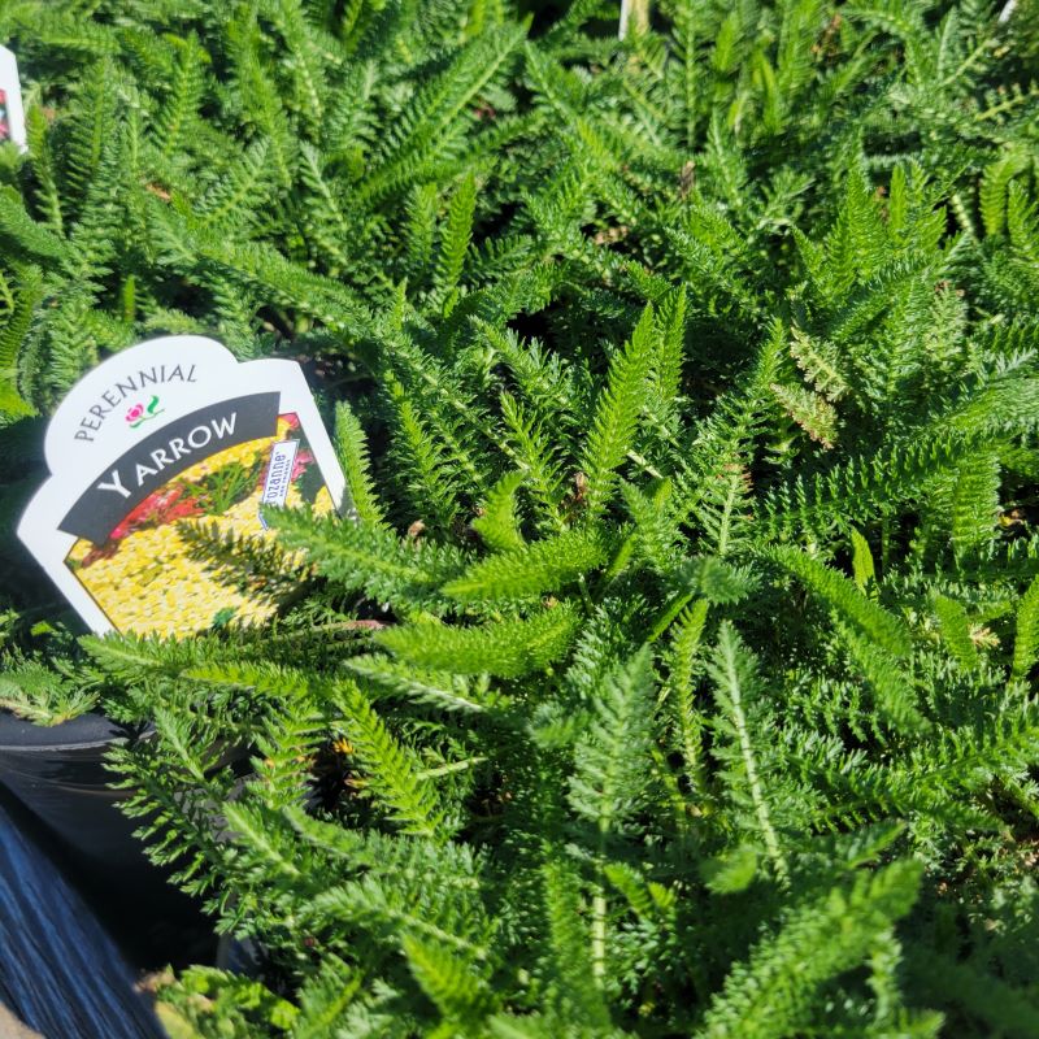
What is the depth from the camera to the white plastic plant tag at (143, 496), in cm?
26.0
